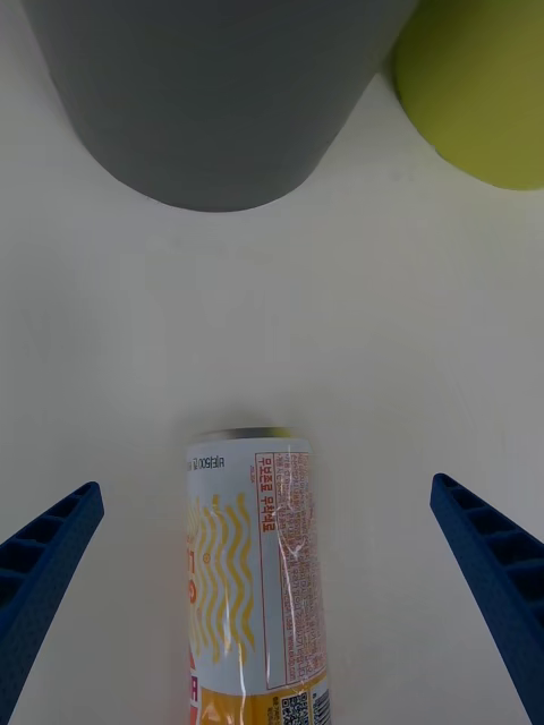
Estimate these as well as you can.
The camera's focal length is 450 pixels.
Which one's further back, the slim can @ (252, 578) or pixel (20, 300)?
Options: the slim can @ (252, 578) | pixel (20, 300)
pixel (20, 300)
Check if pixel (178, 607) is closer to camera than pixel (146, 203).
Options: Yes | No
Yes
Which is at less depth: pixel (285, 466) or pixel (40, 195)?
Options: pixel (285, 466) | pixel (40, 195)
pixel (285, 466)
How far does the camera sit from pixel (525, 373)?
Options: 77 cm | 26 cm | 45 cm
26 cm
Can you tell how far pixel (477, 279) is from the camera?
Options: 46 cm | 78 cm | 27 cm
27 cm
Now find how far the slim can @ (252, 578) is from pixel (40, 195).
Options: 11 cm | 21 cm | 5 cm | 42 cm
21 cm
